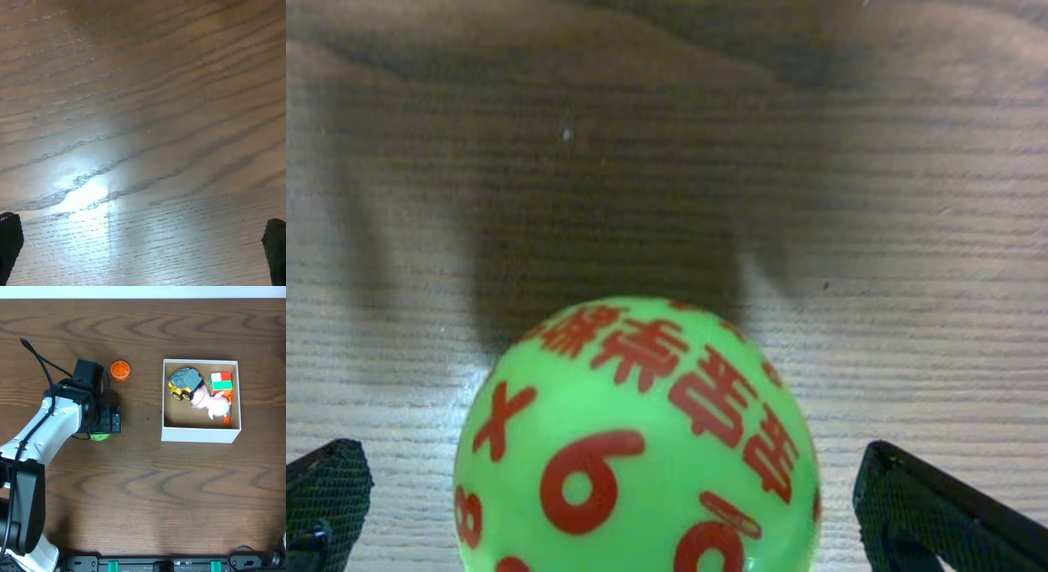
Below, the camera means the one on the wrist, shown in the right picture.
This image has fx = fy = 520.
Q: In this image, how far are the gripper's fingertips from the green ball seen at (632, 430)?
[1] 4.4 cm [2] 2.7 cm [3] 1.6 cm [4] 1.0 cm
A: 2
